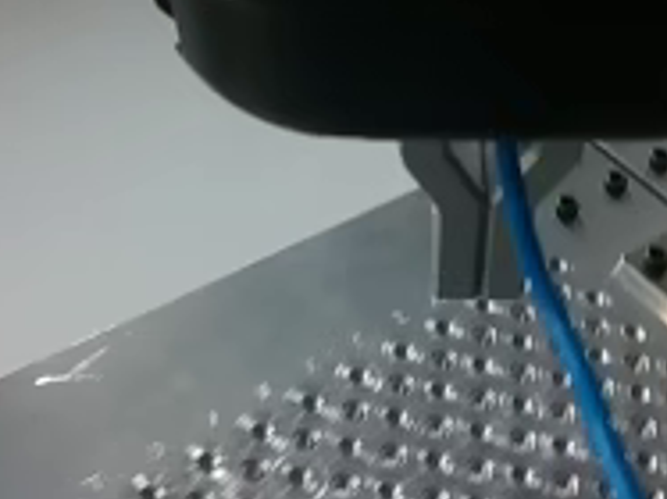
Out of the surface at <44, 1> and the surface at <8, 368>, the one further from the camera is the surface at <44, 1>.
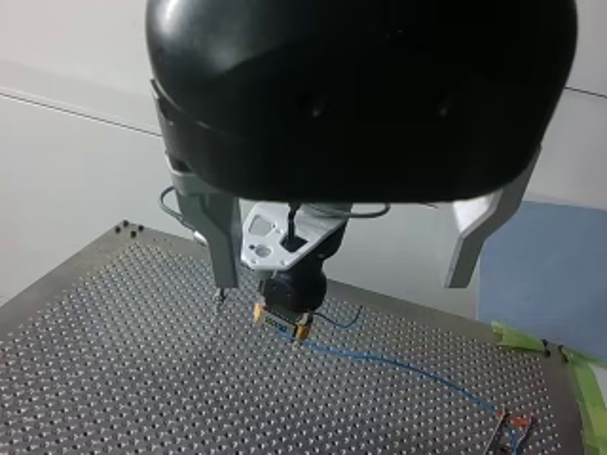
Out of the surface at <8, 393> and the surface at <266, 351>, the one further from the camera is the surface at <266, 351>.
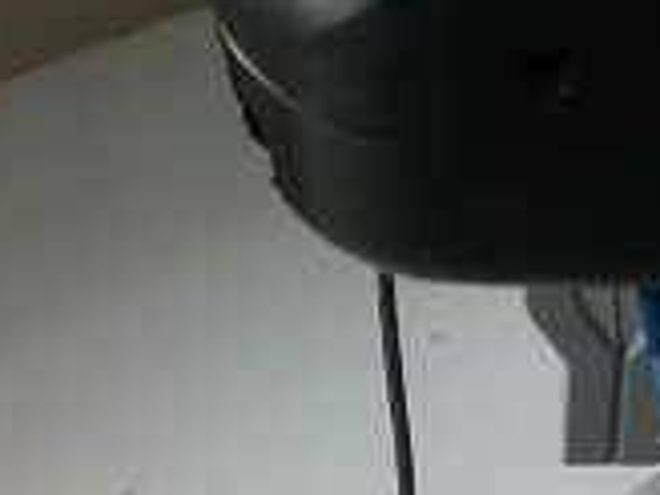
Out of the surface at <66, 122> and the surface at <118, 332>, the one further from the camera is the surface at <66, 122>.
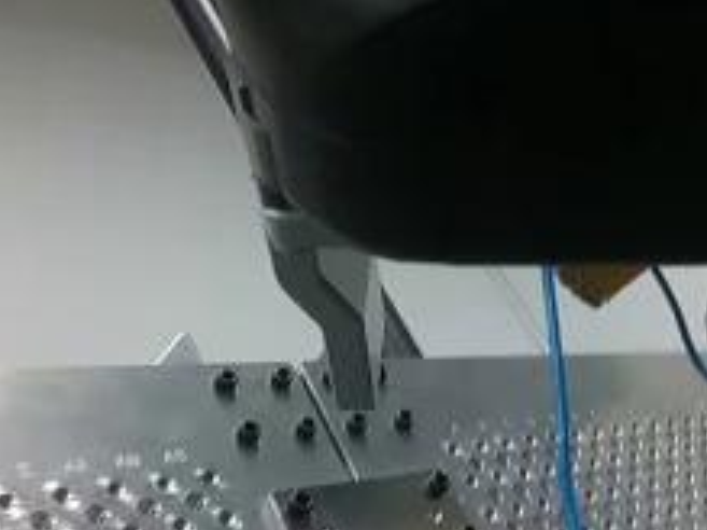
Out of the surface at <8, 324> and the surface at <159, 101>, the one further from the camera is the surface at <159, 101>.
